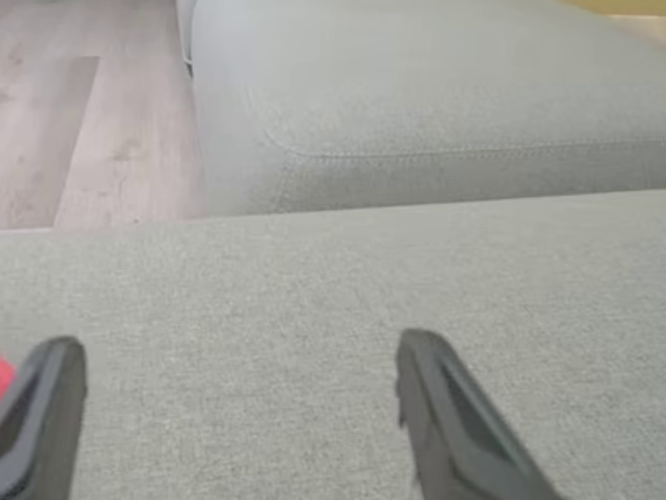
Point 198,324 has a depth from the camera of 36 centimeters.
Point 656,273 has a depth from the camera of 42 centimeters.
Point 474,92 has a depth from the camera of 80 centimeters.
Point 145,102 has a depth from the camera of 199 centimeters.
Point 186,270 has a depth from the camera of 42 centimeters.
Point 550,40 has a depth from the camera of 96 centimeters.
